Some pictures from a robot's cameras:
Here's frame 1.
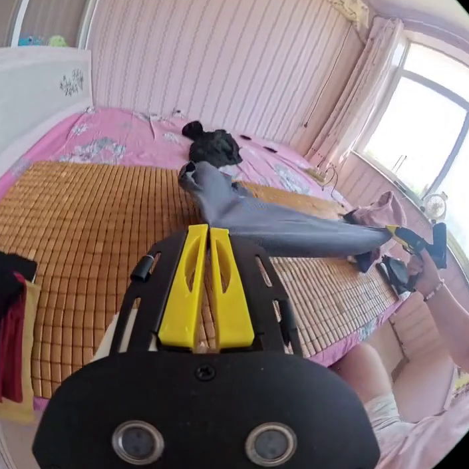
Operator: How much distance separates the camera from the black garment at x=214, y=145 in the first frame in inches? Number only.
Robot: 37.0
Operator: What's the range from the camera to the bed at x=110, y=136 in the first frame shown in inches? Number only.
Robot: 31.1
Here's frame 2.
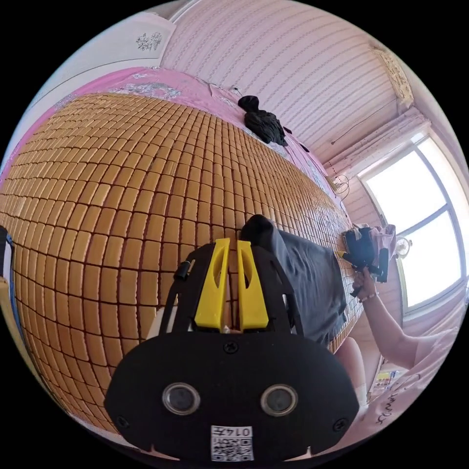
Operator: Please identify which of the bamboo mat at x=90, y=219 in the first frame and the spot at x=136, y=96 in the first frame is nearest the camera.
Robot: bamboo mat at x=90, y=219 in the first frame
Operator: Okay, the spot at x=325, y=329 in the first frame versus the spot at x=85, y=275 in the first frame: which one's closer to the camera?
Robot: spot at x=85, y=275 in the first frame
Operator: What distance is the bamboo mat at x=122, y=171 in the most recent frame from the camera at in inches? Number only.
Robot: 5.7
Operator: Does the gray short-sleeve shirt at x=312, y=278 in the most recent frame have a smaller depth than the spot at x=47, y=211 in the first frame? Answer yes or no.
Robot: yes
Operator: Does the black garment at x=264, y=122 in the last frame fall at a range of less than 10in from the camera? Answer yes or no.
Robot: no
